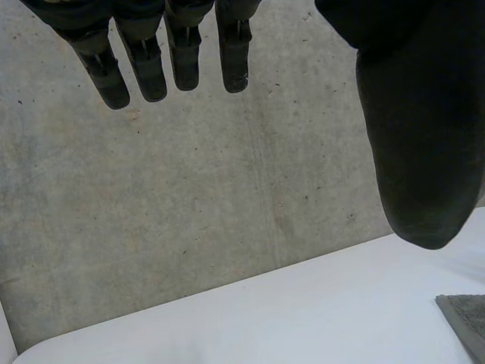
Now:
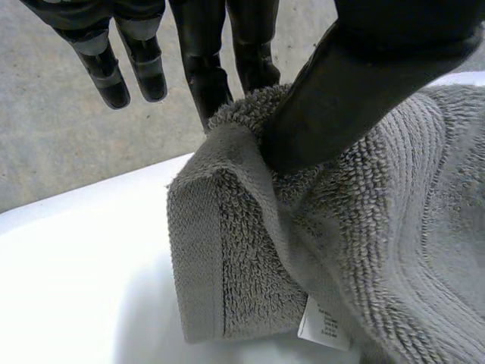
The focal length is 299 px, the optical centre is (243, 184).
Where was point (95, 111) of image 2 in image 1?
[138, 247]
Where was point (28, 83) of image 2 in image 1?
[85, 224]
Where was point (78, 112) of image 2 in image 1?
[123, 248]
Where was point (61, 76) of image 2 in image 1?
[113, 218]
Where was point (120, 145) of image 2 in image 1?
[156, 278]
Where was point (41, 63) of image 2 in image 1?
[99, 208]
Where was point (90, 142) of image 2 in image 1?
[129, 275]
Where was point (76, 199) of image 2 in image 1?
[108, 337]
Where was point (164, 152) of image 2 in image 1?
[196, 285]
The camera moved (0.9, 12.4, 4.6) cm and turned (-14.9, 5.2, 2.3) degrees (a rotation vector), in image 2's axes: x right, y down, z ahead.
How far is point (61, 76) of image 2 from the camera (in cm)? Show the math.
In image 1: (113, 218)
Lens distortion: small
With the camera's turn undone = (113, 218) rotated by (14.9, -5.2, -2.3) degrees = (79, 146)
Shift in y = 146 - 76 = 70 px
Pixels from centre = 146 - 184 = -38 px
Depth = (focal length · move down - pixels from centre · move ahead) / shift = (299 · 12.4 - (-38) · 4.6) / 70 = (3707.6 - (-174.8)) / 70 = 3882.4 / 70 = 55.5 cm
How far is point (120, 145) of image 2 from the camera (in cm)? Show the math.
In image 1: (156, 278)
Lens distortion: small
With the camera's turn undone = (156, 278) rotated by (14.9, -5.2, -2.3) degrees = (133, 203)
Shift in y = 203 - 145 = 58 px
Pixels from centre = 203 - 184 = 19 px
Depth = (focal length · move down - pixels from centre · move ahead) / shift = (299 · 12.4 - 19 · 4.6) / 58 = (3707.6 - 87.4) / 58 = 3620.2 / 58 = 62.4 cm
